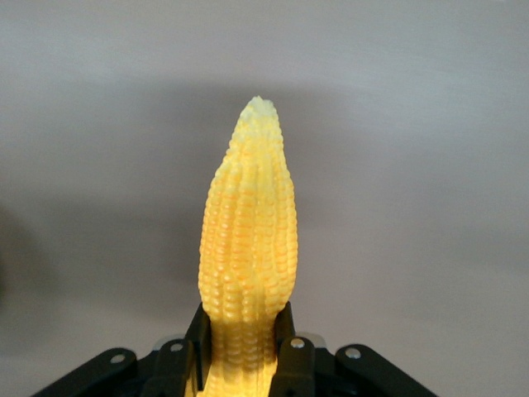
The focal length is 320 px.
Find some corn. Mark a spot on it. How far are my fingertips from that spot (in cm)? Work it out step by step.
Where the fingertips would meet: at (245, 316), depth ≈ 16.4 cm
Corn: at (249, 243), depth ≈ 13.0 cm
Forward = object depth - fingertip depth = 13.0 - 16.4 = -3.4 cm
Right of the fingertips ≈ 0.4 cm
Down from the fingertips ≈ -4.2 cm
Straight-line distance = √(forward² + right² + down²) = √((-3.4)² + 0.4² + (-4.2)²) = 5.4 cm
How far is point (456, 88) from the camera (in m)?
0.254
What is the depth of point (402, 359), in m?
0.339
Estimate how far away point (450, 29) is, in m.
0.243
